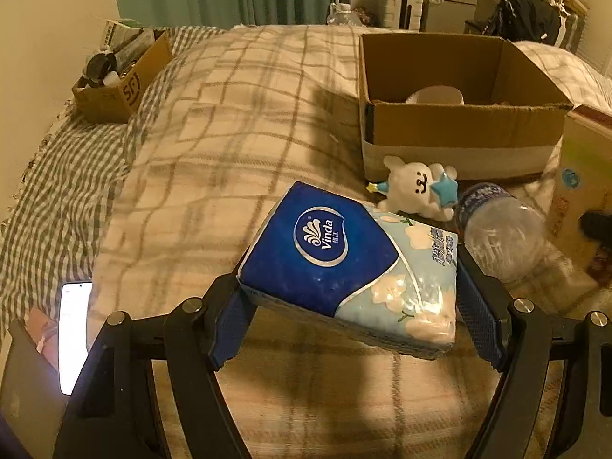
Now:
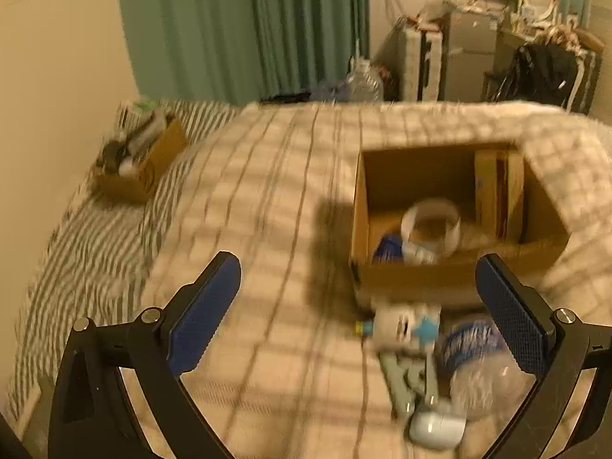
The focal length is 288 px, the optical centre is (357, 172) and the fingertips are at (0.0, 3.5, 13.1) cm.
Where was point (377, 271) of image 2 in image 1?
[394, 116]
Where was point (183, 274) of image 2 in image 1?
[173, 150]
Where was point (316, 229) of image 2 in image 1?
[316, 108]
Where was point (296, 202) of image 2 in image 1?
[294, 86]
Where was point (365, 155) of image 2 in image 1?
[364, 37]
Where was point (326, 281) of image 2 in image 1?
[331, 149]
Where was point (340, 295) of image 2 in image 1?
[346, 165]
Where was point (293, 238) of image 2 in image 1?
[293, 112]
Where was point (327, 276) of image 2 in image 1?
[331, 145]
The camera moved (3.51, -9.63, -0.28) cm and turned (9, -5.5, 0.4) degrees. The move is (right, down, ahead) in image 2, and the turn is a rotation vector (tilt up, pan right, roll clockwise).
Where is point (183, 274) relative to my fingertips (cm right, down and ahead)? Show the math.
In image 1: (173, 150)
Lens distortion: too large to triangulate
Depth ≈ 26.4 cm
Right of the camera ≈ -19.3 cm
Down from the camera ≈ 11.3 cm
From the fingertips = (right, down, depth) − fingertips = (-19.3, 11.3, 26.4) − (0.0, 3.5, 13.1) = (-19.3, 7.8, 13.3) cm
Between the fingers? no
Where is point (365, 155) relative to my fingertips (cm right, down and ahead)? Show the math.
In image 1: (364, 37)
Lens distortion: too large to triangulate
Depth ≈ 38.1 cm
Right of the camera = (x − centre x) × depth / focal length = (365 − 357) × 38.1 / 288 = 1.1 cm
Down from the camera = (y − centre y) × depth / focal length = (155 − 172) × 38.1 / 288 = -2.2 cm
From the fingertips = (right, down, depth) − fingertips = (1.1, -2.2, 38.1) − (0.0, 3.5, 13.1) = (1.1, -5.7, 25.0) cm
Between the fingers? no
